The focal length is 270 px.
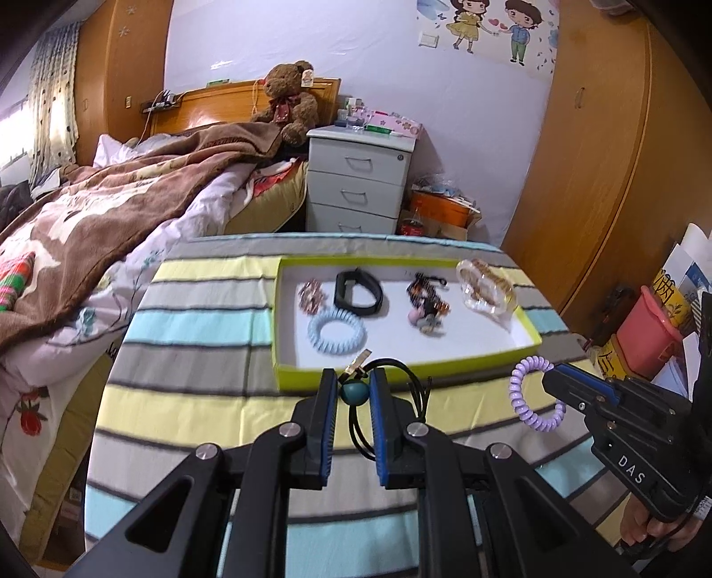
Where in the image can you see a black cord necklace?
(354, 393)

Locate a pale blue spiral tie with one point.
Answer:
(337, 331)

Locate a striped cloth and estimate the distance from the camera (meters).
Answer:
(200, 355), 0.224 meters

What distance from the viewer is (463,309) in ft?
1.047

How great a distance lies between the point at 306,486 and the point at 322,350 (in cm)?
18.3

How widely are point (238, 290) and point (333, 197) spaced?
0.844 metres

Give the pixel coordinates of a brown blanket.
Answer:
(111,213)

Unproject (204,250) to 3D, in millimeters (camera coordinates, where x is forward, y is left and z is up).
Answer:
(348, 213, 79)

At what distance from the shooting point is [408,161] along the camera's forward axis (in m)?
0.875

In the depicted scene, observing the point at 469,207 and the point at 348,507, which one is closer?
the point at 348,507

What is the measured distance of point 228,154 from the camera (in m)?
0.724

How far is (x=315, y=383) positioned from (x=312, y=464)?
0.145 meters

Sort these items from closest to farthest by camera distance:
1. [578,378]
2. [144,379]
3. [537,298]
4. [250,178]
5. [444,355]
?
1. [578,378]
2. [144,379]
3. [444,355]
4. [537,298]
5. [250,178]

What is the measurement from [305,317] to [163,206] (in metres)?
0.621

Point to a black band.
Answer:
(358, 293)

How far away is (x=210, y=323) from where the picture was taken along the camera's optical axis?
10.02 inches

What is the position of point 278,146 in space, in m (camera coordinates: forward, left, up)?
(0.952, 0.299, 0.649)

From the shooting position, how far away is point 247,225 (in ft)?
2.546

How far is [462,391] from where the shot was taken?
0.766 feet

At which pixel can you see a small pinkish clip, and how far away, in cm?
(312,296), 29.8 cm

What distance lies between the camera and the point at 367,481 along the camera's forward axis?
16.8 centimetres

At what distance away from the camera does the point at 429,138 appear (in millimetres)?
1160

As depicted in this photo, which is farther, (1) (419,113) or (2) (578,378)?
(1) (419,113)
